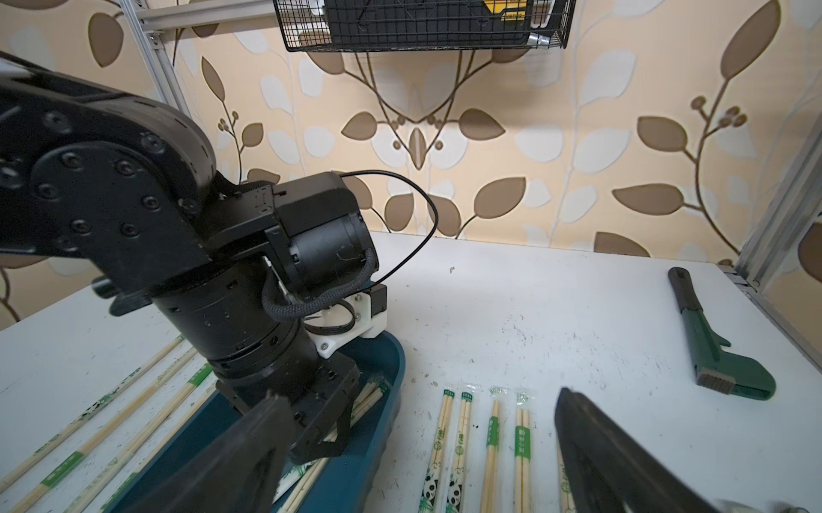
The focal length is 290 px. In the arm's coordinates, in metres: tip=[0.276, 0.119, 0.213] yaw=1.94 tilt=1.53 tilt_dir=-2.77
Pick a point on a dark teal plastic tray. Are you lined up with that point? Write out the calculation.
Dark teal plastic tray: pixel (338, 494)
Going straight down, the gripper lands: below the image
Gap right in the image ≈ -0.088 m
Gap up in the image ≈ 0.066 m
Image right, in the arm's axes = (cos(yaw), sin(yaw)) = (cos(1.94), sin(1.94)) = (-0.361, 0.933)
Image up, in the arm's axes = (-sin(yaw), cos(yaw)) = (-0.933, -0.361)
Move = gap right × image right + gap up × image up = -0.088 × (-0.361, 0.933) + 0.066 × (-0.933, -0.361) = (-0.030, -0.106) m
Goal = tip + move = (0.276, 0.119) + (-0.030, -0.106) = (0.246, 0.013) m
Distance to move = √((-0.030)² + (-0.106)²) = 0.110 m
Lined up (within 0.02 m)? 0.110 ≥ 0.02, so no
